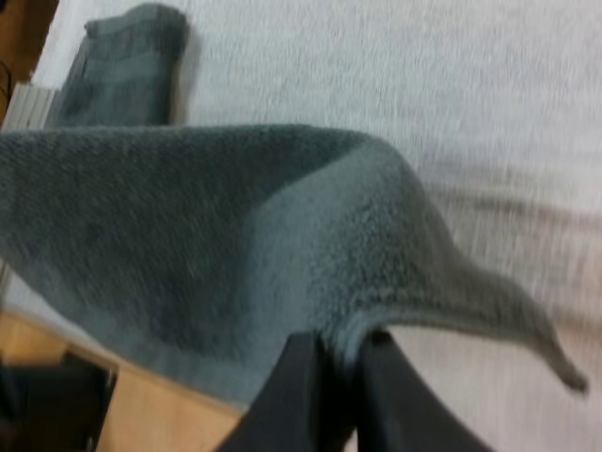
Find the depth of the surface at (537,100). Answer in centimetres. ~41.0 centimetres.
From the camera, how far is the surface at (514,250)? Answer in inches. ~15.8 inches.
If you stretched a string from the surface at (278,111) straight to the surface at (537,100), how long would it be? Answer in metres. ~0.218 metres.
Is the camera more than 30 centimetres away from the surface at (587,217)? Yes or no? Yes.
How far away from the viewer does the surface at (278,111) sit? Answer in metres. ~0.517 metres.
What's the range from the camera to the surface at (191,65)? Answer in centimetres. ~57.6 centimetres.
